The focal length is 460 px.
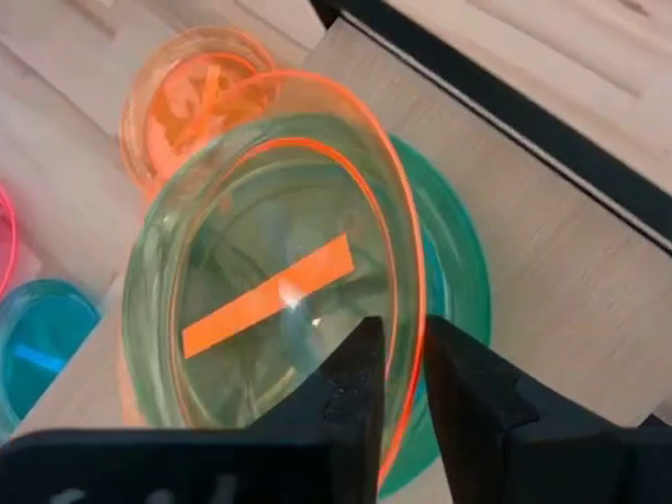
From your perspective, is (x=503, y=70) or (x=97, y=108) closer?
(x=503, y=70)

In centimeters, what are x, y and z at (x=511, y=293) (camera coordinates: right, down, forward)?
(7.0, 1.7, 17.8)

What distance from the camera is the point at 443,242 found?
0.571 feet

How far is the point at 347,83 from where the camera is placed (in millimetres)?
198

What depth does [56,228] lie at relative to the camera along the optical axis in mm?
446

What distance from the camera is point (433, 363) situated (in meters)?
0.092

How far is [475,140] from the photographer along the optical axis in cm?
18.1

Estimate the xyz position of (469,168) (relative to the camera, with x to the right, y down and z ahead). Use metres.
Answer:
(0.055, -0.034, 0.183)

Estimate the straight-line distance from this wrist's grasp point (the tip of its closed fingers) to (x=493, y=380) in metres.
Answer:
0.038

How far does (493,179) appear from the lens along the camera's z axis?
18.0 cm

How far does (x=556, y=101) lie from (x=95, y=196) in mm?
399

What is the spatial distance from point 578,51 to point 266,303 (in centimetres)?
27.8

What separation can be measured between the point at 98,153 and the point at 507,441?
1.531ft

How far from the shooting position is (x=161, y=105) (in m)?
0.420

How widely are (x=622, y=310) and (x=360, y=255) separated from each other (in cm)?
10.1

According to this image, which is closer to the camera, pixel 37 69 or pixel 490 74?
pixel 490 74

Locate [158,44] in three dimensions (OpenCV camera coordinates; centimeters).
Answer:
(-16.3, -19.2, 43.1)

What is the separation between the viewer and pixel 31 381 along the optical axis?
1.428ft

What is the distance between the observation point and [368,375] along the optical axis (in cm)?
7.3

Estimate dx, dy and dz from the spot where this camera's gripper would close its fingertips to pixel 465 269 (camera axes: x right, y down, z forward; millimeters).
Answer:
(32, -13, 64)

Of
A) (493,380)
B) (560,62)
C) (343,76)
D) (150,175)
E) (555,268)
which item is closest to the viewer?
(493,380)

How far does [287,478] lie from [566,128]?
0.458 ft

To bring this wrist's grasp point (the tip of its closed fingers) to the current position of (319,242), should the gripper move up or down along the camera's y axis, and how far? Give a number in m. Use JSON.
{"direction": "up", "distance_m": 0.023}

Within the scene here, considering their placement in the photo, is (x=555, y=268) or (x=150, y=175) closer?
(x=555, y=268)

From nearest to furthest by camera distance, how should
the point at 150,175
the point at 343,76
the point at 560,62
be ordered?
1. the point at 343,76
2. the point at 560,62
3. the point at 150,175

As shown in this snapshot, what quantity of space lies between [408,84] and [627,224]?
10.3 cm

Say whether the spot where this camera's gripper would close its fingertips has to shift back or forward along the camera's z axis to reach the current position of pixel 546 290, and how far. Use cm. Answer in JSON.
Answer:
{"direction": "forward", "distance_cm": 6.5}
